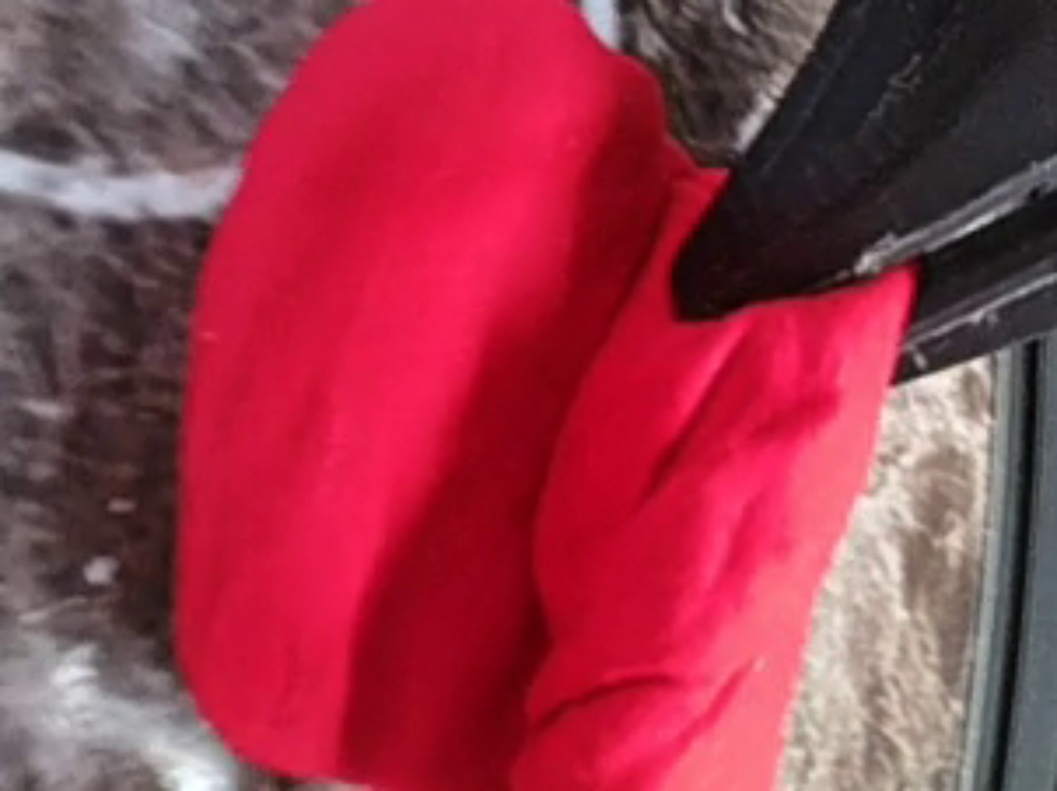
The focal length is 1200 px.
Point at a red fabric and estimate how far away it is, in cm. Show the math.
Pixel: (512, 516)
Endpoints: (193, 359), (833, 541)
Apparent span = sqrt((833 - 193)^2 + (541 - 359)^2) = 665 px
Actual span ≈ 6.1 cm
Distance from the camera = focal length * actual span / apparent span = 1200 * 6.1 / 665 = 11.0 cm
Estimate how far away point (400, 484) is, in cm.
10.8
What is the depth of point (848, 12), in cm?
12.4
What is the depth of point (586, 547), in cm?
10.7
